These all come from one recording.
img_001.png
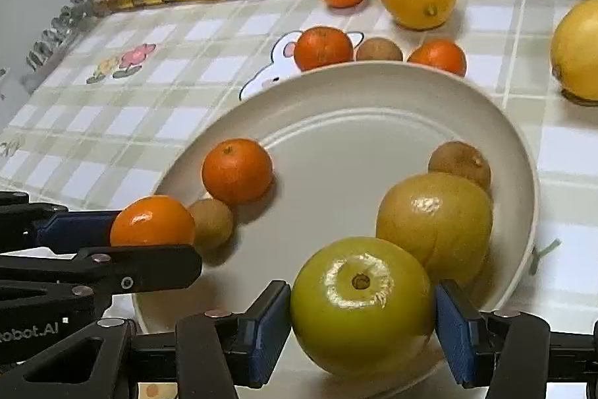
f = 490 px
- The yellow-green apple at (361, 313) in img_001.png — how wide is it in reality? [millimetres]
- 38 mm
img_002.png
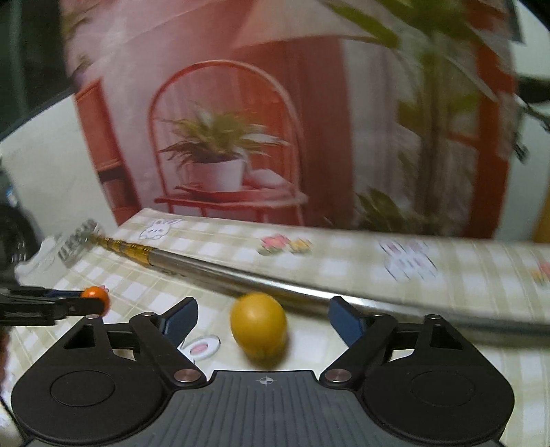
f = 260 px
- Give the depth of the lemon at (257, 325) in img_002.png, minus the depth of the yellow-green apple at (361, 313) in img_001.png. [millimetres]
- 111 mm
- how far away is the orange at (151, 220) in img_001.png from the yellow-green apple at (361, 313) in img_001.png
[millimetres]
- 133 mm
